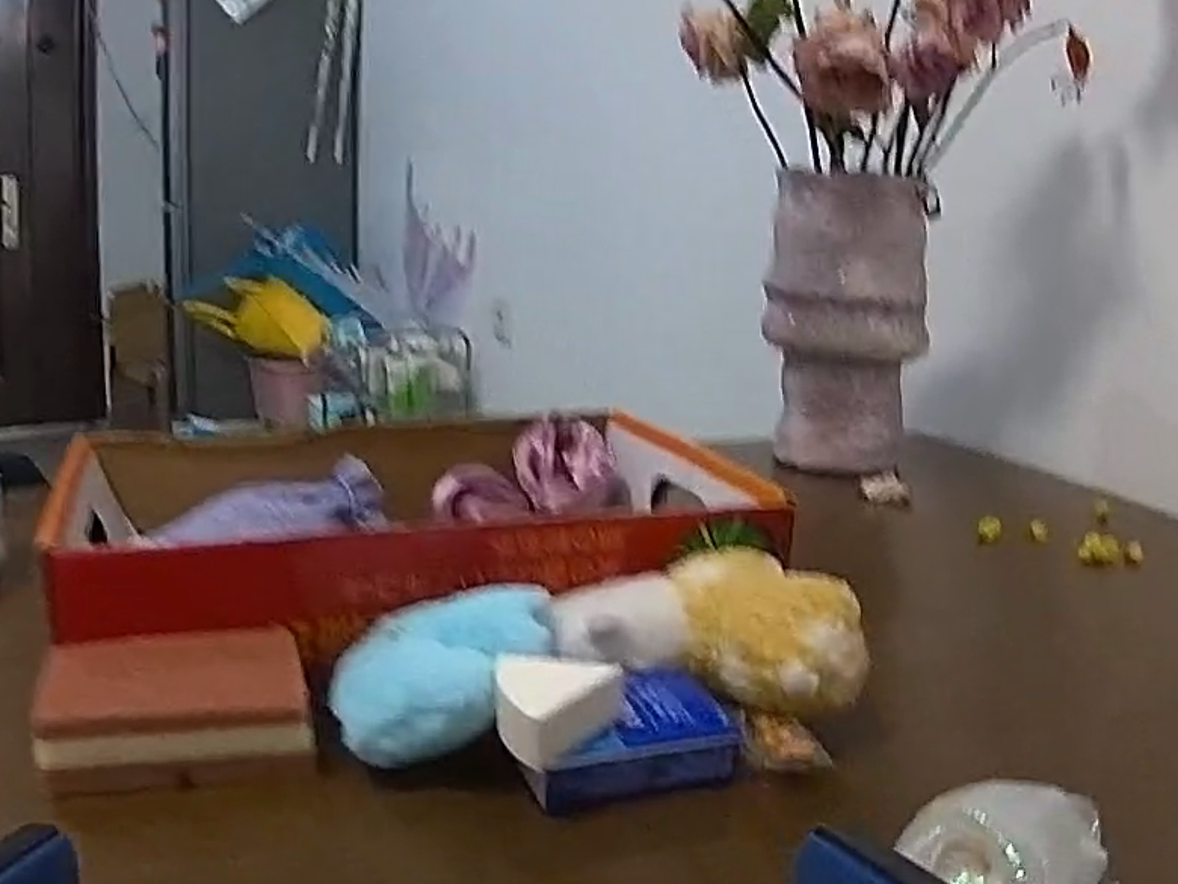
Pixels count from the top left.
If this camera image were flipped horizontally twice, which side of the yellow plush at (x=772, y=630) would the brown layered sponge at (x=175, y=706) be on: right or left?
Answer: Left.
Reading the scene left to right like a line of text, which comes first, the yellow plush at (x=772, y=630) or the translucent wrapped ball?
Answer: The yellow plush.
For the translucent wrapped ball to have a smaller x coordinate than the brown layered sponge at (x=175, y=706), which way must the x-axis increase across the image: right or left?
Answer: Left.
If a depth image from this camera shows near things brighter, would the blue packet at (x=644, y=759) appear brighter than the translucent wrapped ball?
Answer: No.
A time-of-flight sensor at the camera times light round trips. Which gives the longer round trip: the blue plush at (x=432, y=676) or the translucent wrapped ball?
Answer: The blue plush.
